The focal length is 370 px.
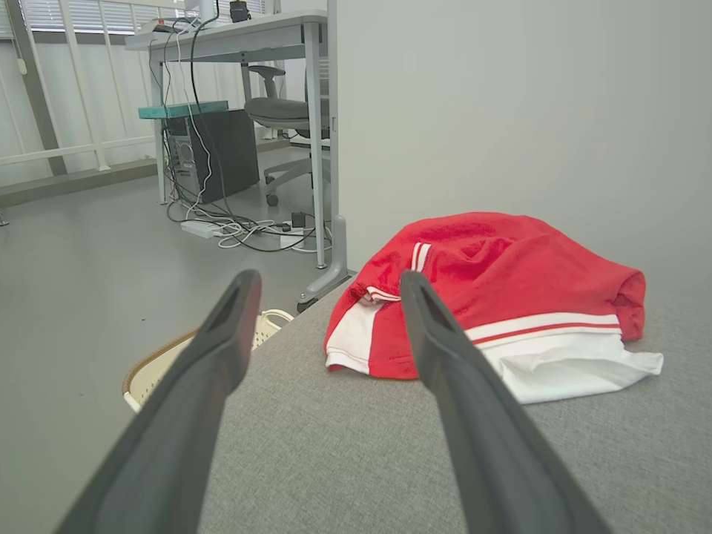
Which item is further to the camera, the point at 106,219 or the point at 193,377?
the point at 106,219

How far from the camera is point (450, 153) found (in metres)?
0.794

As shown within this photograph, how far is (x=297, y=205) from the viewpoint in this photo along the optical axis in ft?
6.126

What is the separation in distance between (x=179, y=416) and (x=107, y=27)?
9.925 ft

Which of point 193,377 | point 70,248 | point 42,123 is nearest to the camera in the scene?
point 193,377

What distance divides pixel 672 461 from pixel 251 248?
1394mm

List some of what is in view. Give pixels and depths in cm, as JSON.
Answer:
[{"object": "garment", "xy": [519, 275], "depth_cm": 32.3}]

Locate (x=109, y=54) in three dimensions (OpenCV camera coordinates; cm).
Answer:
(-157.1, -135.7, 215.7)

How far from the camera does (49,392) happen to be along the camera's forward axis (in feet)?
2.749

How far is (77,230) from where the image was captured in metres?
1.752

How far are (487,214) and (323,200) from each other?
2.833ft

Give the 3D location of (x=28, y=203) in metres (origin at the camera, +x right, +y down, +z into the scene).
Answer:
(-2.129, -0.411, 2.199)

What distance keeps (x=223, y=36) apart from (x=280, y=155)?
1.769 meters

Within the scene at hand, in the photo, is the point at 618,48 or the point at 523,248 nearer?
the point at 523,248

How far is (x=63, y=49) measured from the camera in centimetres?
204.2

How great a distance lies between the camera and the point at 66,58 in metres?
2.075

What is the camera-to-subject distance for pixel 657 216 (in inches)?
24.82

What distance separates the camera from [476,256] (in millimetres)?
342
